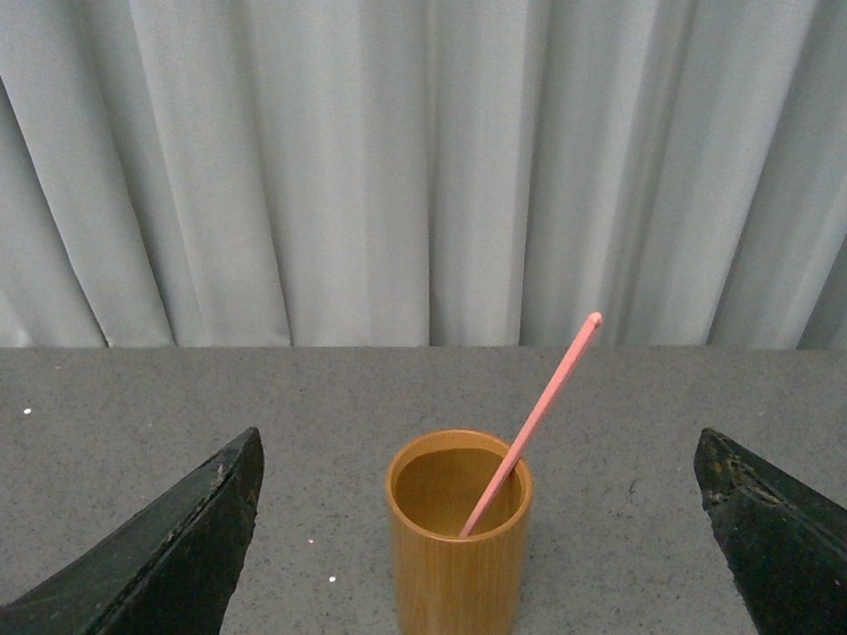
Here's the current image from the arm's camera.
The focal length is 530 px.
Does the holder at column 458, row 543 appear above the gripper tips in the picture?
no

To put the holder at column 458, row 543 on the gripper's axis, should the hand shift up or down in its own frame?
down

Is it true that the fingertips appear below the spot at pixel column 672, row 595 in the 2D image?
no

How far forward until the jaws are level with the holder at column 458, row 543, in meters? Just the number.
0.097

